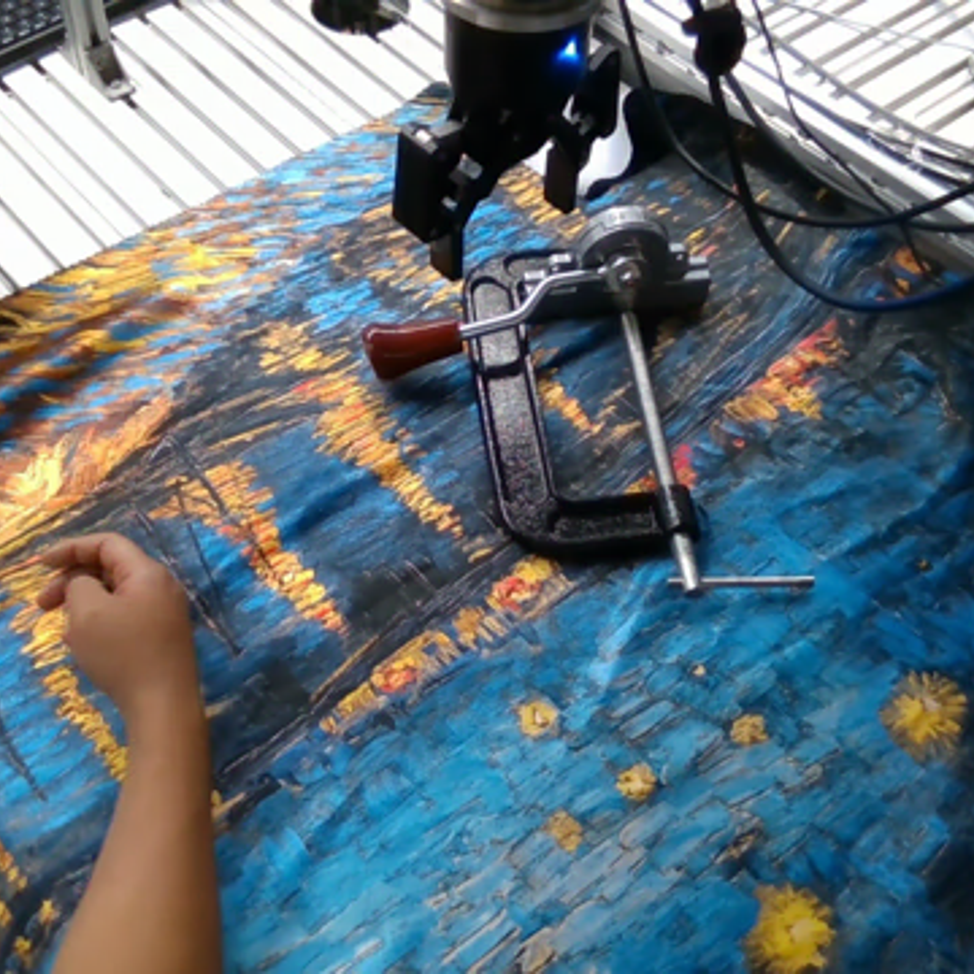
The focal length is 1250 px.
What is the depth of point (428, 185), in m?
0.65
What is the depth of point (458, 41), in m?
0.62
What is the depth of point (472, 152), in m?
0.67
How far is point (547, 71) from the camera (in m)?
0.62
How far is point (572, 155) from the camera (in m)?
0.73
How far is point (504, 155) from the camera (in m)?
0.67
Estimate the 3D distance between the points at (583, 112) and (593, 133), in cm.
1.5
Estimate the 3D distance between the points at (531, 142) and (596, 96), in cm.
5.3
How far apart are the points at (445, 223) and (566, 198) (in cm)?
10.4
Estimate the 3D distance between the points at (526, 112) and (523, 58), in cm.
5.8
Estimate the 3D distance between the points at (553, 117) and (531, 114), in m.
0.01
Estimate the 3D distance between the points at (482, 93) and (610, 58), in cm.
9.7
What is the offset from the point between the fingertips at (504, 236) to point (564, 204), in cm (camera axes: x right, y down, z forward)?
3.6, -2.2, 1.1
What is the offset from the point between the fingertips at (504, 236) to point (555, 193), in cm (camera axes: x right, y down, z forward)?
3.2, -2.9, 1.2
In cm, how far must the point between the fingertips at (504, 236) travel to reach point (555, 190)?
4.5
